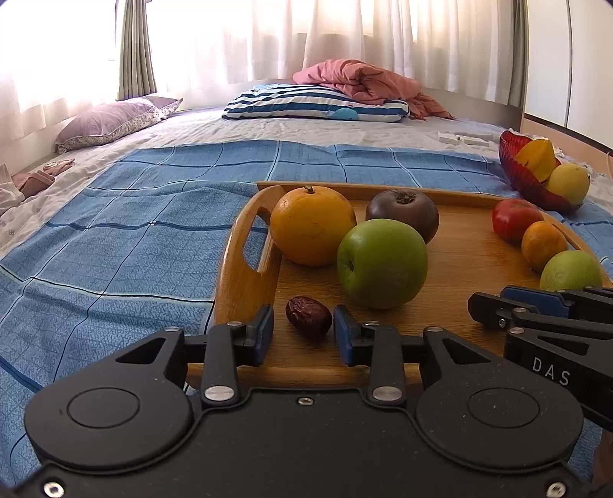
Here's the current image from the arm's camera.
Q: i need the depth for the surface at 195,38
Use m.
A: Roughly 1.191 metres
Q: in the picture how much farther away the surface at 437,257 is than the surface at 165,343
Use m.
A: Roughly 0.157 metres
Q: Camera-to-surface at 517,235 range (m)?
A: Roughly 0.243 metres
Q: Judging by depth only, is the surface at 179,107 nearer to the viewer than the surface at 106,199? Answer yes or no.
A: No
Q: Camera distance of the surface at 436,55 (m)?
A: Roughly 1.252 metres
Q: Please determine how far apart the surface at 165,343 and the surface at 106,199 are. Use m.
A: Roughly 0.366 metres
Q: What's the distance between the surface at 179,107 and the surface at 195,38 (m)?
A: Roughly 0.419 metres
